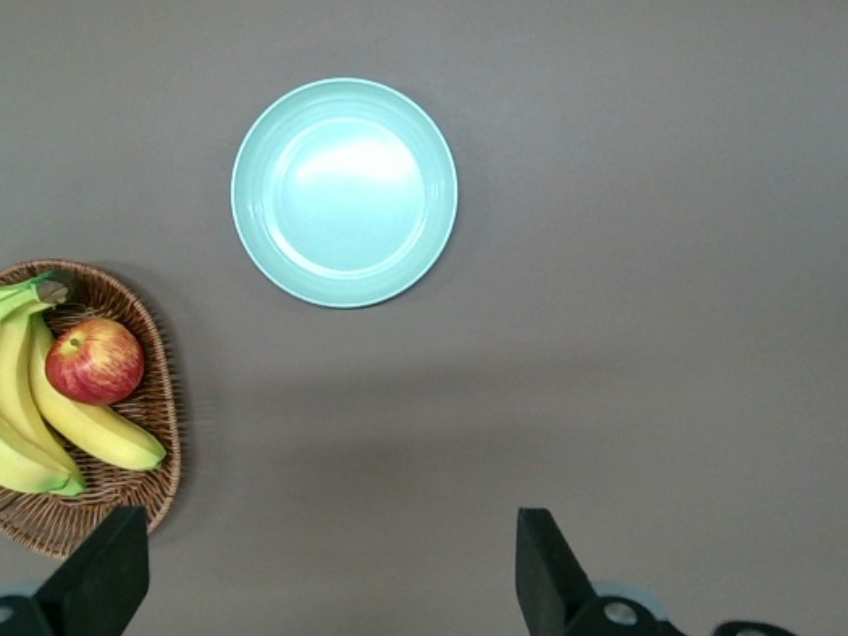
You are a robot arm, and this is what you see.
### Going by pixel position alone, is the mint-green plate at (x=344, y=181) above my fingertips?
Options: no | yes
yes

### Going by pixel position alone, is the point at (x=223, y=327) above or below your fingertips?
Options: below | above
above

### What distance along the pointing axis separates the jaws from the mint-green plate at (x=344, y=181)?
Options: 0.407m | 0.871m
0.407m

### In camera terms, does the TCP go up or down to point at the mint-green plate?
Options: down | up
up

